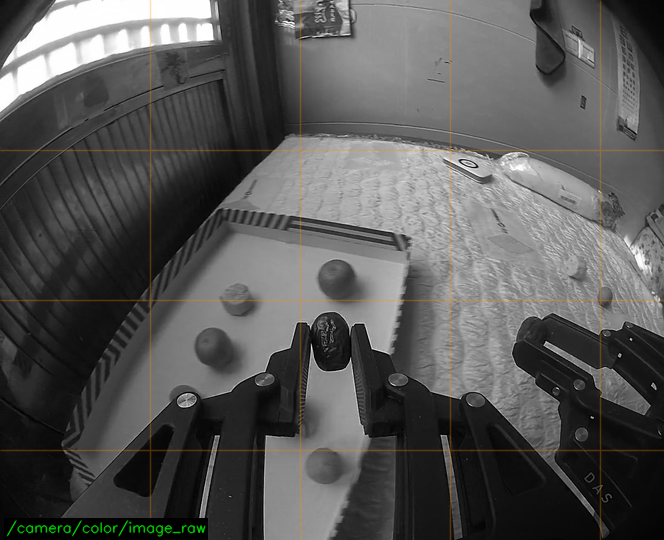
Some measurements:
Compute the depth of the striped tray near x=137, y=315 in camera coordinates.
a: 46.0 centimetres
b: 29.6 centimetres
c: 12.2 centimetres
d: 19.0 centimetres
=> d
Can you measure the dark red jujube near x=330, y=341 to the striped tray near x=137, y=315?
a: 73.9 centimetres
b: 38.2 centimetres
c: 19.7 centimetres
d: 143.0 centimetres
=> c
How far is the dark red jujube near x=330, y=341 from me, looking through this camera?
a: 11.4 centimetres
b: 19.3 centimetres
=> a
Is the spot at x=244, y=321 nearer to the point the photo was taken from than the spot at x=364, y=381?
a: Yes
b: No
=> b
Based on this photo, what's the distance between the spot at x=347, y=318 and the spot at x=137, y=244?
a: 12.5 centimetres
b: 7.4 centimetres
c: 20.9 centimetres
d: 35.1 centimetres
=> d
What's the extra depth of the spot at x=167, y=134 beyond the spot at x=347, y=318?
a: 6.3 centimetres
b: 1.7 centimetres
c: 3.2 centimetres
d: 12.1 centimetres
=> d
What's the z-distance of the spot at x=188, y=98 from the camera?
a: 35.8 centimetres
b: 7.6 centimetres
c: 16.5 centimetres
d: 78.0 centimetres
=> a
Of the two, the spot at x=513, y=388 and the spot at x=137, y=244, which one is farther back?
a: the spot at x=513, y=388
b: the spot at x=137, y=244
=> b
